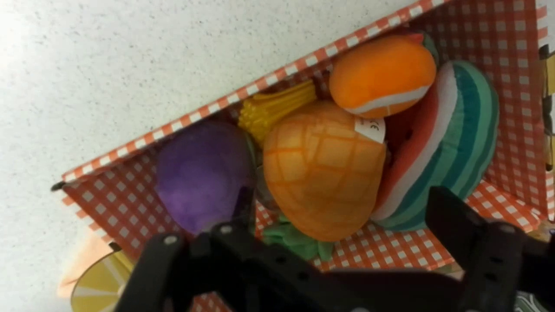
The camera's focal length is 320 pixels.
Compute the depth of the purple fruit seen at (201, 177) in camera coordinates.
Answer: 8.1 in
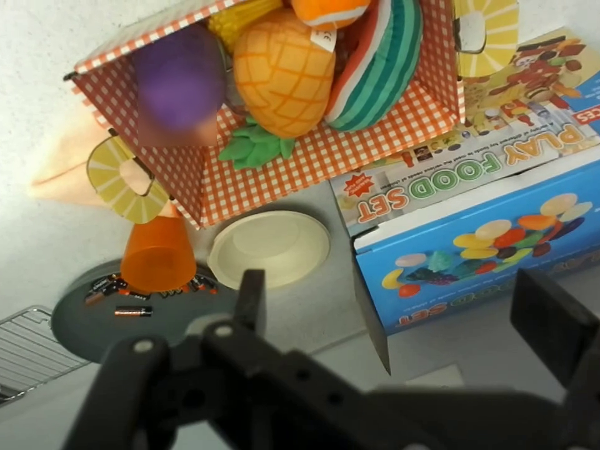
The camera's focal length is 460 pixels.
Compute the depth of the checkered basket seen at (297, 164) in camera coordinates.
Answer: 17.2 in
